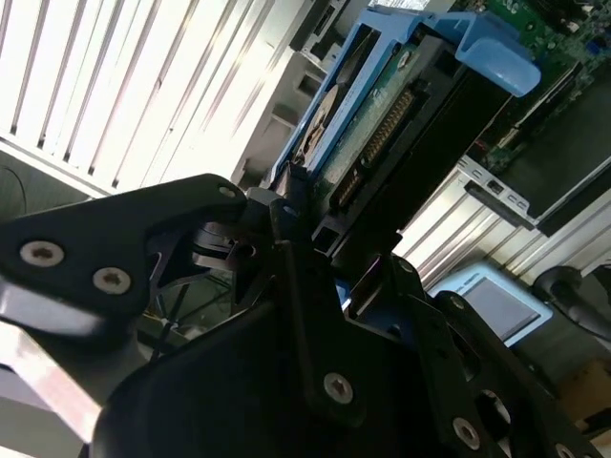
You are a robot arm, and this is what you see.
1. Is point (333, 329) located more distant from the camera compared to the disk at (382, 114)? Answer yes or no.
No.
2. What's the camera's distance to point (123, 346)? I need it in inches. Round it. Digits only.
3
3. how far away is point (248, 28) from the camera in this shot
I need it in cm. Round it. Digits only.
49
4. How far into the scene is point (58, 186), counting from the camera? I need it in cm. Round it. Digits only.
155
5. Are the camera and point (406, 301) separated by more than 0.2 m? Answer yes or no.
No.
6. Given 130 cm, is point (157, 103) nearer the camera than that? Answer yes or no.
Yes.
